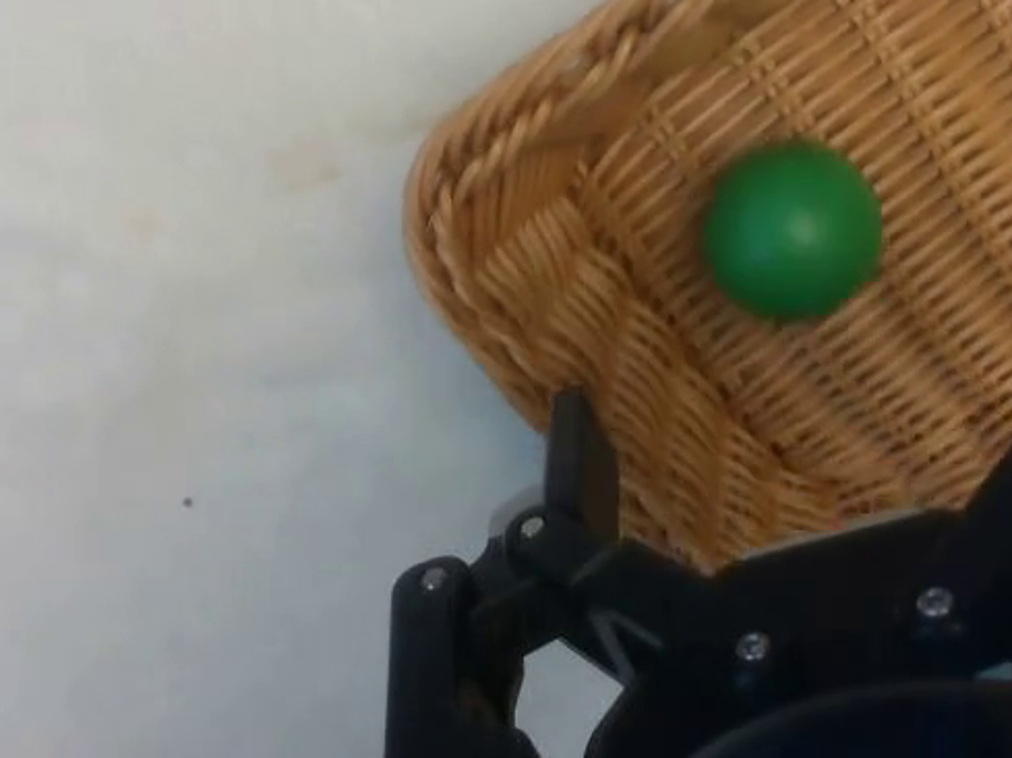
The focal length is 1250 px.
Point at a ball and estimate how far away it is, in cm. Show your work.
Position in the image: (793, 230)
Endpoints: (791, 141), (791, 322)
Apparent span = 322 - 141 = 181 px
Real span ≈ 4.4 cm
Distance = focal length × real span / apparent span = 1250 × 4.4 / 181 = 30.4 cm
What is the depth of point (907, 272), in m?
0.337
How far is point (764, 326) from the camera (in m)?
0.346
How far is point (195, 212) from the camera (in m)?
0.349
